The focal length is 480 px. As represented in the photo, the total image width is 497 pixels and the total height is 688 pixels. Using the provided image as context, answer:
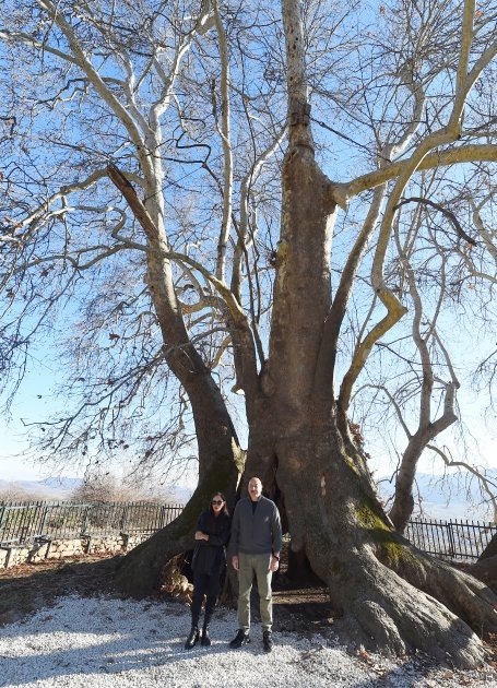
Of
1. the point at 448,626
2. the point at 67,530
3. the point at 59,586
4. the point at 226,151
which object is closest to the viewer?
the point at 448,626

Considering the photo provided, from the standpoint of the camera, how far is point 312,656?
4.41m

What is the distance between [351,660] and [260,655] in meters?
0.82

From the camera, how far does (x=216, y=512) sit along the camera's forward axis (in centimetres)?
507

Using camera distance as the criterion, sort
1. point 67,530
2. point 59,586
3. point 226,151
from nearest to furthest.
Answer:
1. point 59,586
2. point 226,151
3. point 67,530

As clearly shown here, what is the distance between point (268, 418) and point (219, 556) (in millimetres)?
2134

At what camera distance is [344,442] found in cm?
667

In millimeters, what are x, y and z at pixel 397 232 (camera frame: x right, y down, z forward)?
(3021, -2277, 9859)

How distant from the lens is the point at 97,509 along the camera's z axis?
47.5 ft

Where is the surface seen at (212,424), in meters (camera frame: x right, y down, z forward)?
(-0.57, 1.26, 7.63)

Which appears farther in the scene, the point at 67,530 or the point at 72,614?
the point at 67,530

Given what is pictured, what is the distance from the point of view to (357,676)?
407 centimetres

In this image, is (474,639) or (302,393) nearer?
(474,639)

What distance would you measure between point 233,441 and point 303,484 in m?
1.75

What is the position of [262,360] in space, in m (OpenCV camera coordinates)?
(0.22, 0.26, 7.34)

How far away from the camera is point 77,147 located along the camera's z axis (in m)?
6.34

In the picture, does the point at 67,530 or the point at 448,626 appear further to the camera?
the point at 67,530

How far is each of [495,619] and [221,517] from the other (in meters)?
3.20

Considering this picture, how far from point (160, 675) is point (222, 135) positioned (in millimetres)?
6904

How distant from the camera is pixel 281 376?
677 cm

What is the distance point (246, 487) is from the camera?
20.5 feet

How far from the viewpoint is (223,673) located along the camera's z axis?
4020 millimetres

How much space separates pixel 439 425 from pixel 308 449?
378 cm
